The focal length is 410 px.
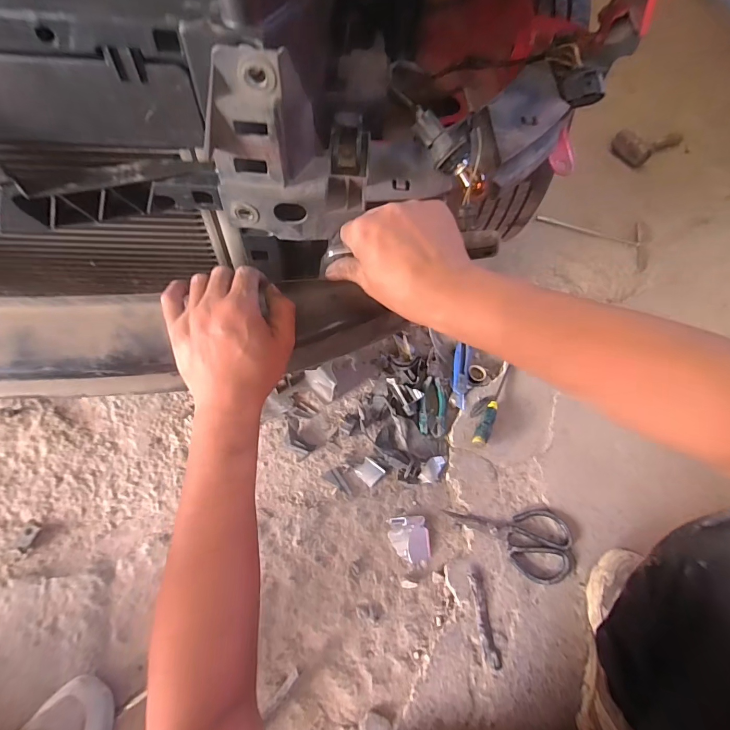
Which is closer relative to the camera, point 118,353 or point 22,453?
point 118,353

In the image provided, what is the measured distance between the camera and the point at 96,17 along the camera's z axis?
0.878 feet

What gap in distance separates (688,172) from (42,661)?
1942 mm

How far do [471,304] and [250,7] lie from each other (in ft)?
0.777

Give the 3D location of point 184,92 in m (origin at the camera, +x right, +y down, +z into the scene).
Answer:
(-0.135, -0.204, 0.305)

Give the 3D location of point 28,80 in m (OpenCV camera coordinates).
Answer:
(-0.244, -0.207, 0.296)

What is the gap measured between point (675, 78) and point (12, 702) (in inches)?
94.28

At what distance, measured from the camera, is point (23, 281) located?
1.679ft

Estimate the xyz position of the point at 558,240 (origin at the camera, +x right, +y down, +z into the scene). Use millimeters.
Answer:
(545, -351, 1151)

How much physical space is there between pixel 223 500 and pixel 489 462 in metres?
0.587

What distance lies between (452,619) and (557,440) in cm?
38.3

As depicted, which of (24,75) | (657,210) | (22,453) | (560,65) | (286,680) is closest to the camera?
(24,75)

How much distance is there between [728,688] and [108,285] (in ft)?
2.501

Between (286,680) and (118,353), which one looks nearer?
(118,353)

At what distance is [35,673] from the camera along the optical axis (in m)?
0.616

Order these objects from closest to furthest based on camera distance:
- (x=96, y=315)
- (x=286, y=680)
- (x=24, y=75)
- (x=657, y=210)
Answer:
(x=24, y=75)
(x=96, y=315)
(x=286, y=680)
(x=657, y=210)

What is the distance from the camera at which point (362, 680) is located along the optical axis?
0.627 meters

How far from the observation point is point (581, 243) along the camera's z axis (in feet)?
3.749

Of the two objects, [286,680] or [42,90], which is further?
[286,680]

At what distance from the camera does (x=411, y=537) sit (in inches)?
28.64

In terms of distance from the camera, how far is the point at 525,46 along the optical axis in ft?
1.636

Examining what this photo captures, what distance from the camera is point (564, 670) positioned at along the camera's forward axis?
62.1 cm

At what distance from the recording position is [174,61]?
0.941 ft
